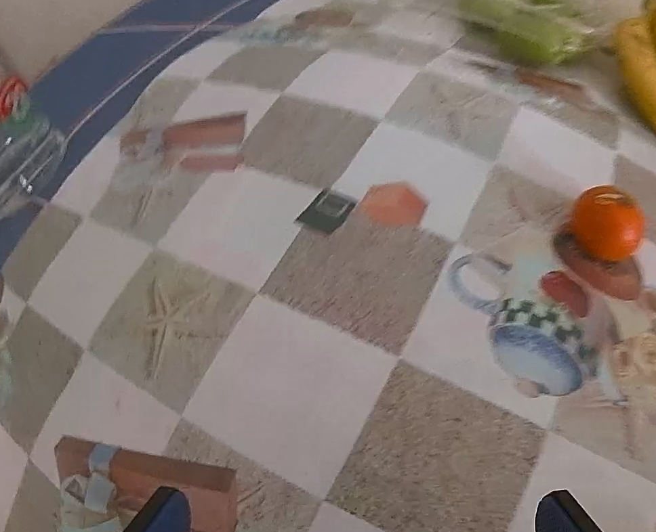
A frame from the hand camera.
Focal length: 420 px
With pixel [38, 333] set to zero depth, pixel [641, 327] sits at -1.3 inches.
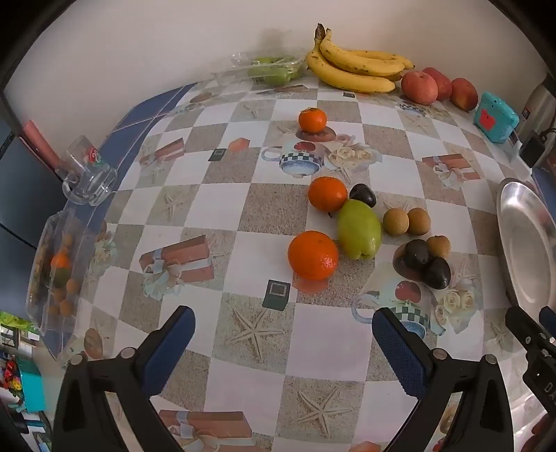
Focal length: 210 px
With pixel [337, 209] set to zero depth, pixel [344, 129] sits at 2.6 inches.
